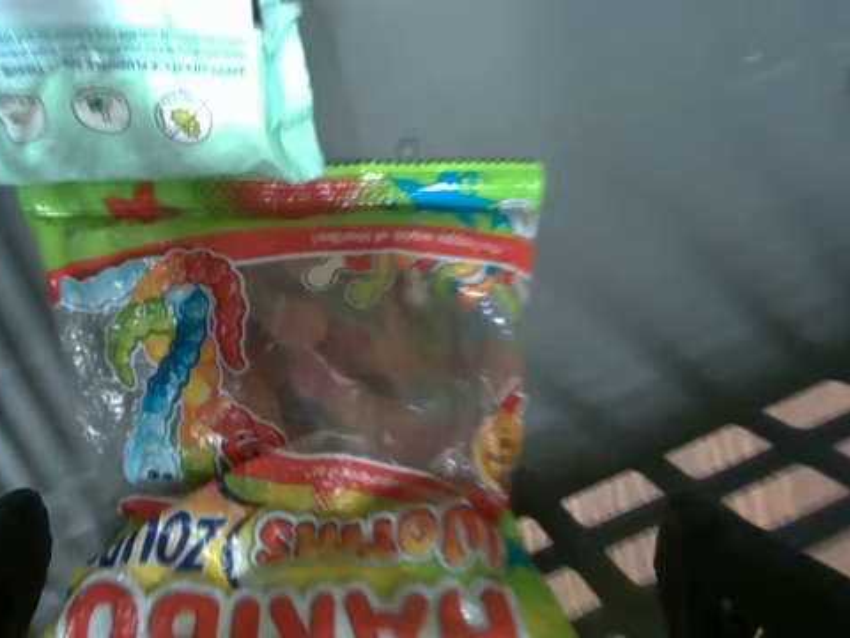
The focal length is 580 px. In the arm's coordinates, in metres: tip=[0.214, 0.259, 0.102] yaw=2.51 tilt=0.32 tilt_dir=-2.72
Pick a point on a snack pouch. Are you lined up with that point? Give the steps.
Snack pouch: pixel (284, 312)
Spot straight below the gripper: (303, 408)
Gap right in the picture ≈ -0.004 m
Gap up in the picture ≈ 0.024 m
Picture right, in the arm's axes = (cos(yaw), sin(yaw)) = (cos(2.51), sin(2.51)) = (-0.807, 0.590)
Picture up, in the arm's axes = (-sin(yaw), cos(yaw)) = (-0.590, -0.807)
Move = gap right × picture right + gap up × picture up = -0.004 × (-0.807, 0.590) + 0.024 × (-0.590, -0.807) = (-0.011, -0.022) m
Target = tip + move = (0.214, 0.259) + (-0.011, -0.022) = (0.203, 0.237) m
Distance to move = √((-0.011)² + (-0.022)²) = 0.025 m
Lined up (within 0.02 m)? 0.025 ≥ 0.02, so no
